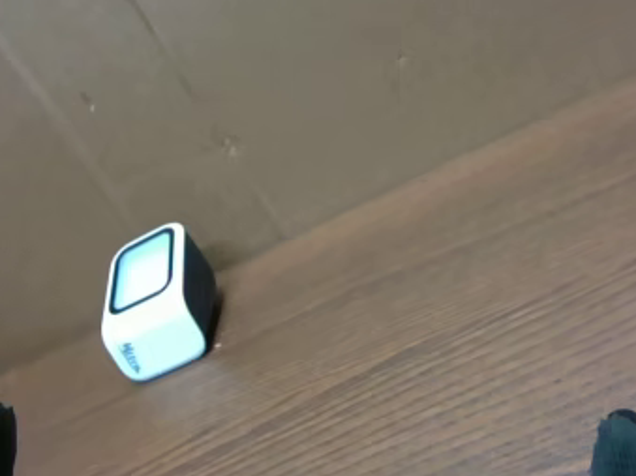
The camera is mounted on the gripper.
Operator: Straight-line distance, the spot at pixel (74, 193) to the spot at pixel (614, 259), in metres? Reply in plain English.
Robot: The segment joining the spot at pixel (74, 193) and the spot at pixel (614, 259) has a length of 0.533 metres.
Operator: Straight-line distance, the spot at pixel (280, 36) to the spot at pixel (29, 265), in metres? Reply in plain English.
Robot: The segment joining the spot at pixel (280, 36) and the spot at pixel (29, 265) has a length of 0.403 metres.
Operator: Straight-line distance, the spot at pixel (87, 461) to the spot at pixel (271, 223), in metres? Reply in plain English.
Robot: The segment joining the spot at pixel (87, 461) and the spot at pixel (271, 223) has a length of 0.291 metres.
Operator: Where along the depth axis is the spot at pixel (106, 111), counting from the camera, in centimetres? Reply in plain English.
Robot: The camera is separated from the spot at pixel (106, 111) by 61.0 centimetres.
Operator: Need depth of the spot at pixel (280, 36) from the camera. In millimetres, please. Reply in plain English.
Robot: From the lens, the spot at pixel (280, 36) is about 565 millimetres away.
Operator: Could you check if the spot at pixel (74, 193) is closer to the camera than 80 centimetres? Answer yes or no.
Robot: Yes
